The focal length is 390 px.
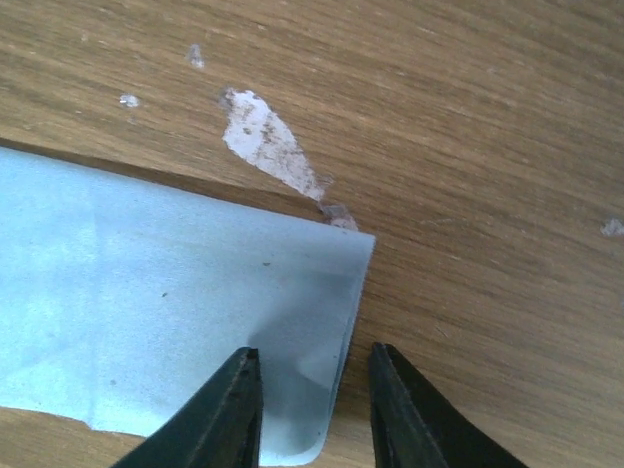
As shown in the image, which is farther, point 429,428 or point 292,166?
point 292,166

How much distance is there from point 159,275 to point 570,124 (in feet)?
0.318

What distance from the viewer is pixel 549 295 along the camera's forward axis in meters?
0.089

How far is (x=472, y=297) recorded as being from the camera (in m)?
0.090

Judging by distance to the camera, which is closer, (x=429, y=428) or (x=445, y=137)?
(x=429, y=428)

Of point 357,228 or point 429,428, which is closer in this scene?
point 429,428

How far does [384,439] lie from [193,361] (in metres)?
0.049

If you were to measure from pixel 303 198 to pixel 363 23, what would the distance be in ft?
0.125

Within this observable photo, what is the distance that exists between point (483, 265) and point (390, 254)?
0.021m

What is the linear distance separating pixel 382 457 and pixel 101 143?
0.095 meters

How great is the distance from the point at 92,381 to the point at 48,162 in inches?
2.21

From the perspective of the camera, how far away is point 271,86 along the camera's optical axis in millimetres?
83

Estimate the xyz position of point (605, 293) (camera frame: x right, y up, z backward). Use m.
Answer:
(0.067, -0.014, -0.088)

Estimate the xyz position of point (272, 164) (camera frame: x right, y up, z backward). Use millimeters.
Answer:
(-9, 15, -87)

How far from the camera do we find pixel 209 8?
8.1cm

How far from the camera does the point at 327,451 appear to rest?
0.336ft

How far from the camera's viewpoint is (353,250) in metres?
0.089

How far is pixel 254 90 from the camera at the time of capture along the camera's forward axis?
8.4 centimetres

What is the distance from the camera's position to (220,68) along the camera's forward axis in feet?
0.273

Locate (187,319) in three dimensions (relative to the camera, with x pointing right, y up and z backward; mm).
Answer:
(-30, -21, -95)

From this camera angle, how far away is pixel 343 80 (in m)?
0.082
